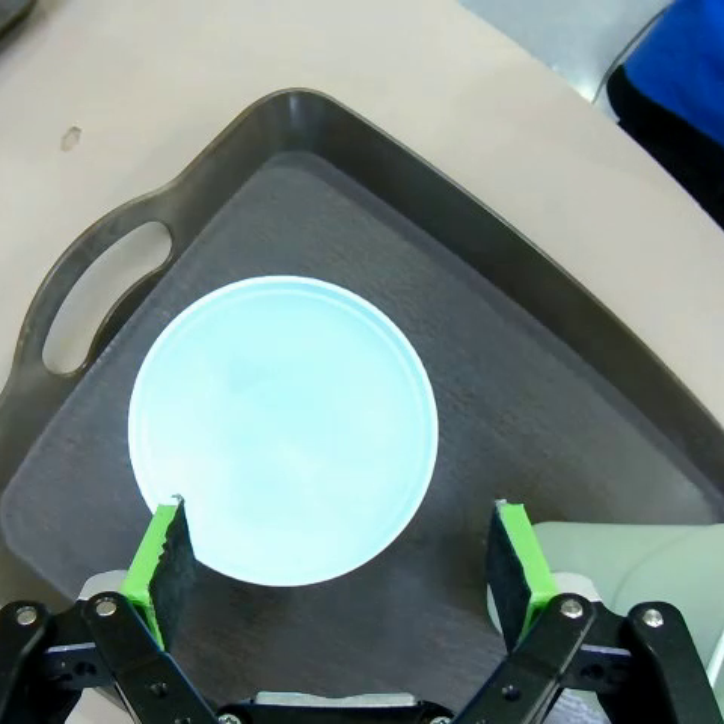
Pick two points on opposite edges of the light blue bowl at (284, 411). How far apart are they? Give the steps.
Physical span ~ 11.2 cm
Edges: (178, 316), (389, 541)
Apparent span = sqrt((389 - 178)**2 + (541 - 316)**2) = 308 px
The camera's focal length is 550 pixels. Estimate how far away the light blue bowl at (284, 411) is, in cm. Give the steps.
Distance = focal length * physical span / apparent span = 550 * 11.2 / 308 = 20.0 cm
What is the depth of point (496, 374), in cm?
26.4
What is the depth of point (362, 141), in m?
0.254
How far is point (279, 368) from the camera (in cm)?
19.9
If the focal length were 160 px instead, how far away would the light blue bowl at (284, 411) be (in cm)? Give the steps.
Distance = focal length * physical span / apparent span = 160 * 11.2 / 308 = 5.8 cm
